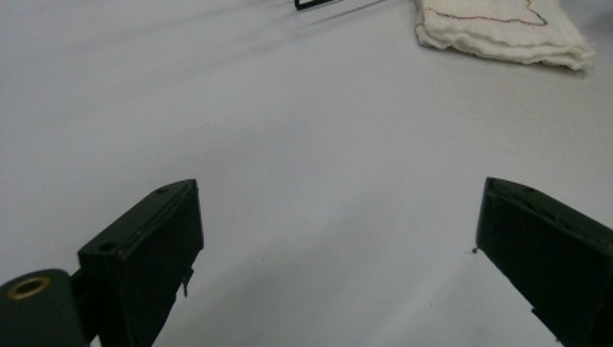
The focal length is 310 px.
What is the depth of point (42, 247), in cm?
12.7
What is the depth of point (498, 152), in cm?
18.7
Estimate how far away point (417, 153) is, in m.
0.180
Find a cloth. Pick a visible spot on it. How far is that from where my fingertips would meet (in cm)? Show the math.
Where the fingertips would meet: at (333, 194), depth ≈ 11.4 cm
Cloth: at (499, 28), depth ≈ 25.1 cm
Forward = object depth - fingertip depth = 25.1 - 11.4 = 13.7 cm
Right of the fingertips ≈ 14.6 cm
Down from the fingertips ≈ -12.5 cm
Total distance = √(forward² + right² + down²) = √(13.7² + 14.6² + (-12.5)²) = 23.6 cm
